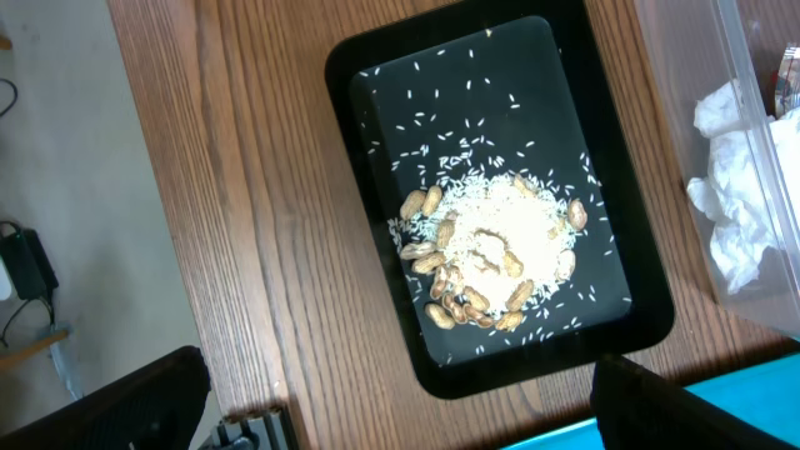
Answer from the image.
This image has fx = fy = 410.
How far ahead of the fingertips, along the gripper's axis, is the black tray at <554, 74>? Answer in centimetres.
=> 26.5
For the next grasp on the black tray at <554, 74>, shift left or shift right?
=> right
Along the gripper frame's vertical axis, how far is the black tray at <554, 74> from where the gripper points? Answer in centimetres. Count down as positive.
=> -4.0
